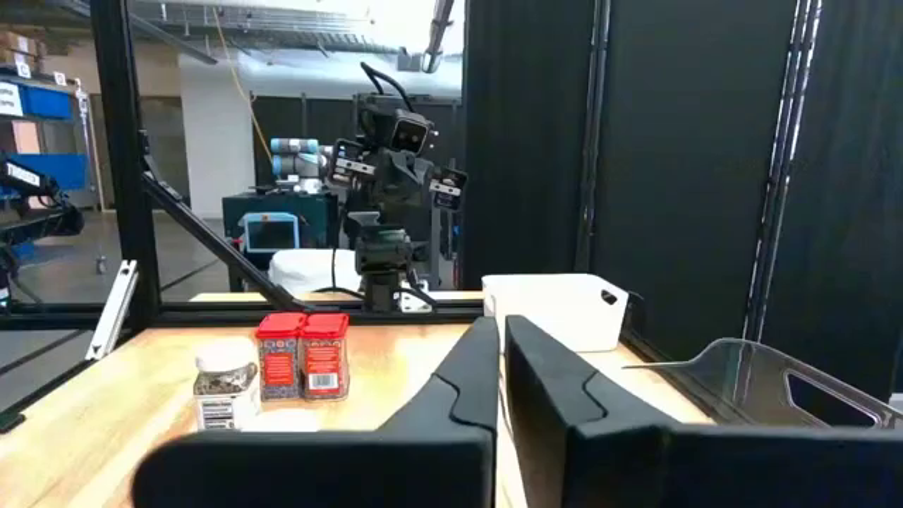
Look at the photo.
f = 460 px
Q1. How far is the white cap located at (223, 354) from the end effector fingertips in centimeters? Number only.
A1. 33.7

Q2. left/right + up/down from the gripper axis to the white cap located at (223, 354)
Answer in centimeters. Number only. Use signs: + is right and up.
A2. (-20.1, -15.1)

